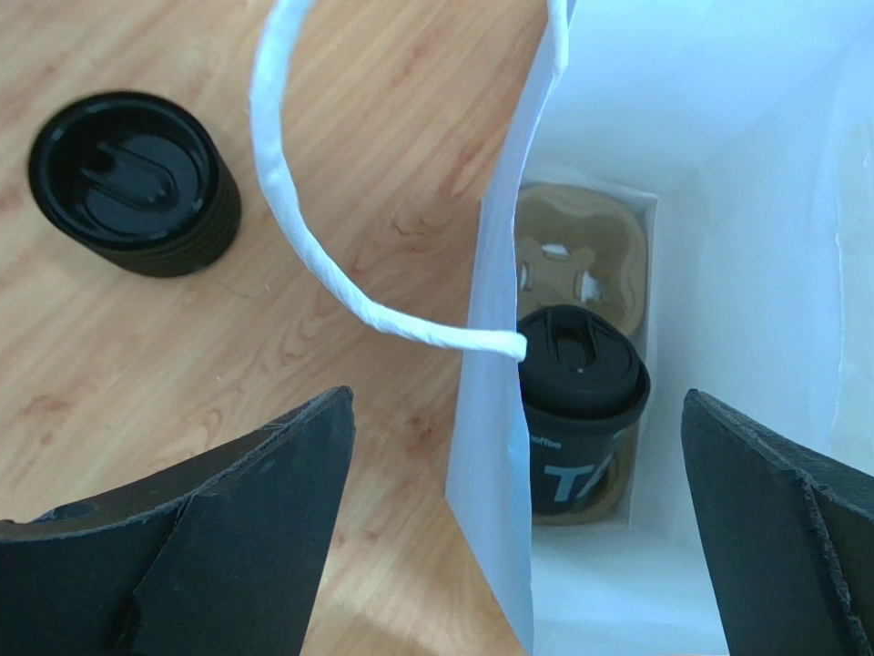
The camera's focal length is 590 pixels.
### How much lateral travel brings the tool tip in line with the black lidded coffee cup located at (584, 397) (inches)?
right: 1.2 inches

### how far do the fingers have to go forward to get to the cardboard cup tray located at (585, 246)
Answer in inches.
~9.4 inches

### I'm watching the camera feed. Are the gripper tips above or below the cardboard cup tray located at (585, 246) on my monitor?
below

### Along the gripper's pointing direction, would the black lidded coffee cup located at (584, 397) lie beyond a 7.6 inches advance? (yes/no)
no

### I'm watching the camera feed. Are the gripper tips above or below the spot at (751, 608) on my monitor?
above

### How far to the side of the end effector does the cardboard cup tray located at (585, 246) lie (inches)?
right: 1.8 inches

